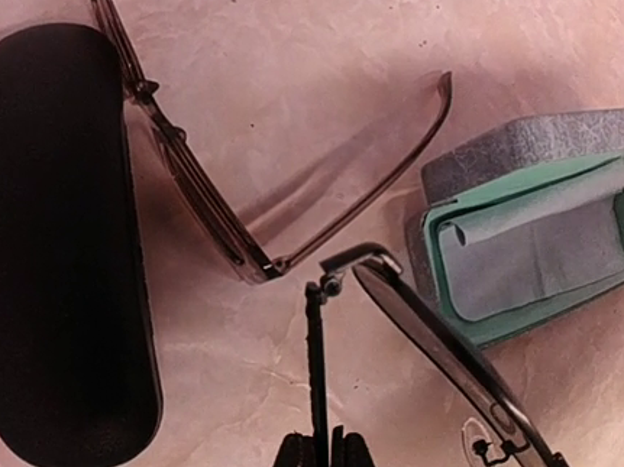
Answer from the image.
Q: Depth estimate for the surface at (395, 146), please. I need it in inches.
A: About 9.2 in from the camera.
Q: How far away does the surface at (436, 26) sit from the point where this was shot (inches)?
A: Depth: 10.0 in.
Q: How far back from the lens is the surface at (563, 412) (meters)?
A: Depth: 0.242 m.
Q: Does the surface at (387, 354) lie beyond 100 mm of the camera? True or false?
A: true
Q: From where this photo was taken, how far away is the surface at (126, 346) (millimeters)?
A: Roughly 152 mm from the viewpoint.
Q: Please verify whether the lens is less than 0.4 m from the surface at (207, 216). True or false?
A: true
